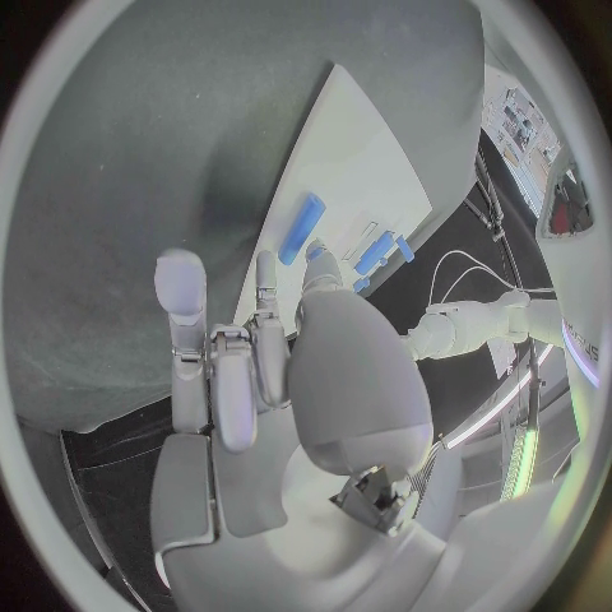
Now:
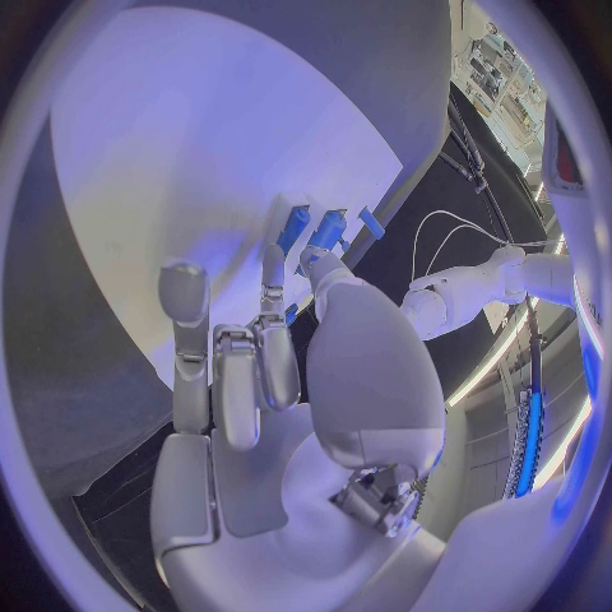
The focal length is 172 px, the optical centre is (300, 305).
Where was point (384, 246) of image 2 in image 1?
[406, 274]
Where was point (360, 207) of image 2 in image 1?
[397, 233]
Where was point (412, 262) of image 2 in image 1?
[430, 290]
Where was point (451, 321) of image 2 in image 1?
[459, 346]
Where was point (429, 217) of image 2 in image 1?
[448, 254]
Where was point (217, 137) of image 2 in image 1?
[360, 173]
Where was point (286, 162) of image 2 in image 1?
[375, 195]
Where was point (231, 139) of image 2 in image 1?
[363, 177]
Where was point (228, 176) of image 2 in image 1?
[353, 194]
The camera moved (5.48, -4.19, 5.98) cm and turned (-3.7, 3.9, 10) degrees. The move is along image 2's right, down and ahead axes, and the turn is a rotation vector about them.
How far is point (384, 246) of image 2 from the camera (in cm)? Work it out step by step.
Match in image 1: (406, 274)
Lens distortion: too large to triangulate
Estimated depth: about 67.6 cm
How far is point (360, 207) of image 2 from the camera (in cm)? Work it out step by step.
Match in image 1: (397, 233)
Lens distortion: too large to triangulate
Estimated depth: about 22.0 cm
